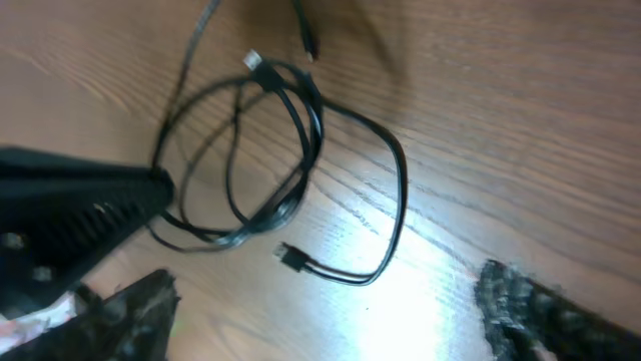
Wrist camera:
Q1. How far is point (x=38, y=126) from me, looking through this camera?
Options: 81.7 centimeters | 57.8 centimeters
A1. 57.8 centimeters

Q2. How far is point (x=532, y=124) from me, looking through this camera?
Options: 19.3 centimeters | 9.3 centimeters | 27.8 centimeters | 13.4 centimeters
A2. 19.3 centimeters

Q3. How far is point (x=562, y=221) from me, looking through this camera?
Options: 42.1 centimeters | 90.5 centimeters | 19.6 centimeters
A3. 19.6 centimeters

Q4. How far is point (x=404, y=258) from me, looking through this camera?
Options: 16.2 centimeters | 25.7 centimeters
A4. 25.7 centimeters

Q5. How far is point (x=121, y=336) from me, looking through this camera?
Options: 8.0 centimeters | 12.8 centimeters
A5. 8.0 centimeters

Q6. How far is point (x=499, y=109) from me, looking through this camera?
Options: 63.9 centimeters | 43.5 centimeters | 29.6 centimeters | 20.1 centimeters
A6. 20.1 centimeters

